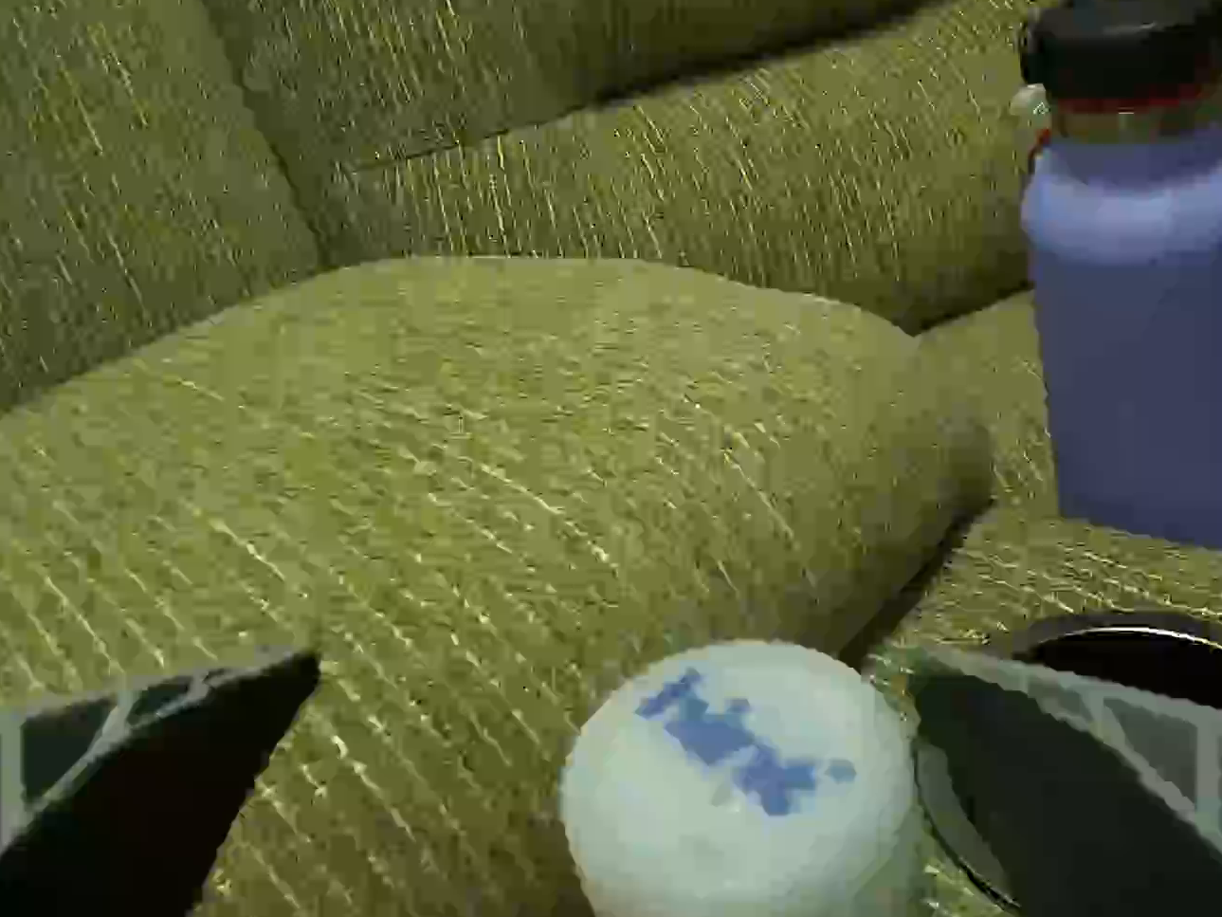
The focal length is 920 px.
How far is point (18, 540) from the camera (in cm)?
24.2
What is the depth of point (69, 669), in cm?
18.6
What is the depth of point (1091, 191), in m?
0.244
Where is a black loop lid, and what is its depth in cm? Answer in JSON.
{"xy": [1127, 35], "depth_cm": 21.5}
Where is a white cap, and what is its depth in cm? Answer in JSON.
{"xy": [739, 818], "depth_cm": 8.0}
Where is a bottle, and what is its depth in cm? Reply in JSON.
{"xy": [1144, 198], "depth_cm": 23.4}
